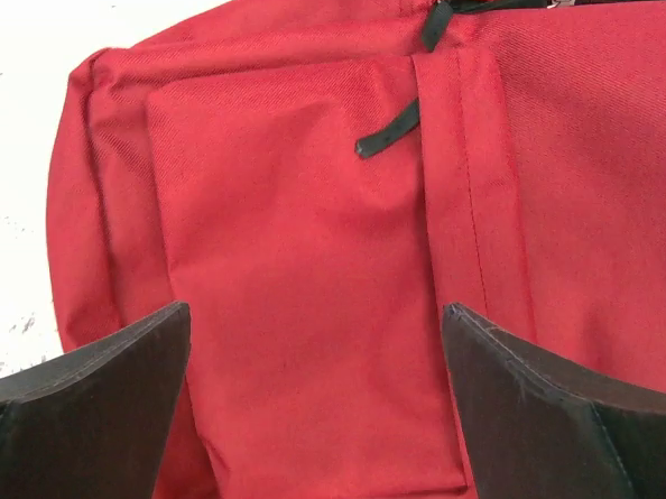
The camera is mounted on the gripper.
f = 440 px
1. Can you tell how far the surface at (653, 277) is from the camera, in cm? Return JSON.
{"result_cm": 22.4}
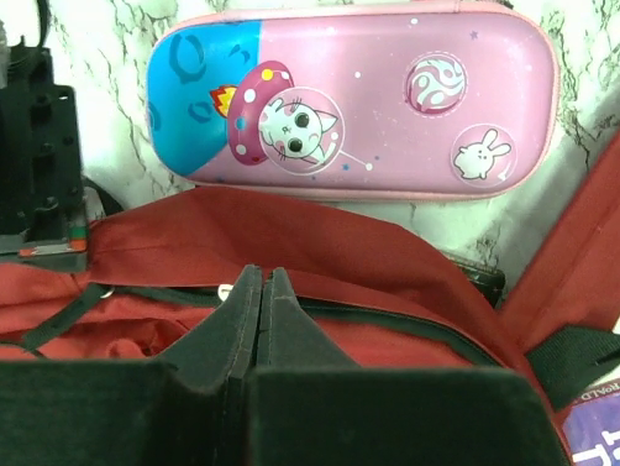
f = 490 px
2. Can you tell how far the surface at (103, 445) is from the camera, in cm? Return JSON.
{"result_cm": 3.1}
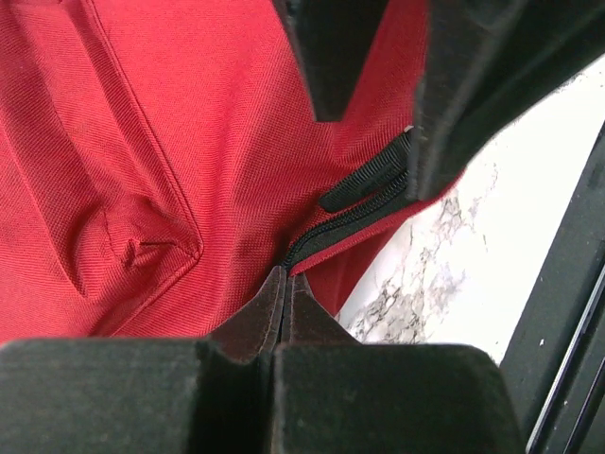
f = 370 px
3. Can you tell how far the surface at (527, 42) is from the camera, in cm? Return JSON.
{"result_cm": 6.1}
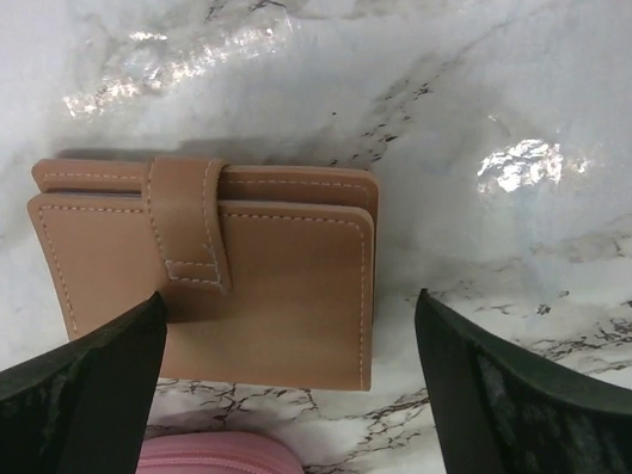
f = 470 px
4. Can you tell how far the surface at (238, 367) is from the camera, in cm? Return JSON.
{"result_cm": 15.6}
